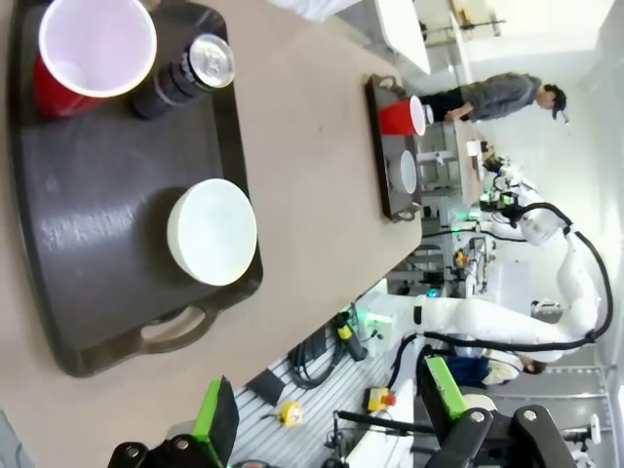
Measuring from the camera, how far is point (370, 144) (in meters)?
0.84

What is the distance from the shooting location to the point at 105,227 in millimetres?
317

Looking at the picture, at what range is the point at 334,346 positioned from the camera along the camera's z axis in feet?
3.12

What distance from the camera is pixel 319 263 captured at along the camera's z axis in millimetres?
635

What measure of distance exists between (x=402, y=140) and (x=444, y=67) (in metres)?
2.96

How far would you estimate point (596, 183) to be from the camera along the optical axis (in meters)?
3.09

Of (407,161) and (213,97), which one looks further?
(407,161)

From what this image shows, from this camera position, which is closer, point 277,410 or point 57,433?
point 57,433

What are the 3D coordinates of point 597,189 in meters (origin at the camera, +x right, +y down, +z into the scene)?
(3.429, -0.609, 3.094)

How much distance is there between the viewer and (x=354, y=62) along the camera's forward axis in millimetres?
786

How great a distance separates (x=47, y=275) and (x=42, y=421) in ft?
0.46

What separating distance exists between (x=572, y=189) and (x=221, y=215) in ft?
14.28

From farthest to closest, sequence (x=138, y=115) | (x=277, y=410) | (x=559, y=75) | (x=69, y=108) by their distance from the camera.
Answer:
(x=559, y=75) > (x=277, y=410) > (x=138, y=115) > (x=69, y=108)

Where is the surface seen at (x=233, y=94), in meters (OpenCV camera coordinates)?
(-0.091, -0.189, 0.420)

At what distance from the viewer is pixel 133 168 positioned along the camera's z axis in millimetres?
342

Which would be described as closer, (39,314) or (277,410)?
(39,314)

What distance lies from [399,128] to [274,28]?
0.43 m

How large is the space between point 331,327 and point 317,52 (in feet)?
2.24

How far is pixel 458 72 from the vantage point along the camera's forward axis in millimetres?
3125

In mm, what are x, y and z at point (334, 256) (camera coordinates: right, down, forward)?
(59, 30, 682)

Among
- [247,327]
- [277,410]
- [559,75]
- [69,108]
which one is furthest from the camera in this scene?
[559,75]

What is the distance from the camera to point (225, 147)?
441 mm

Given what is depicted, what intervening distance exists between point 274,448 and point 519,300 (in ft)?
8.30
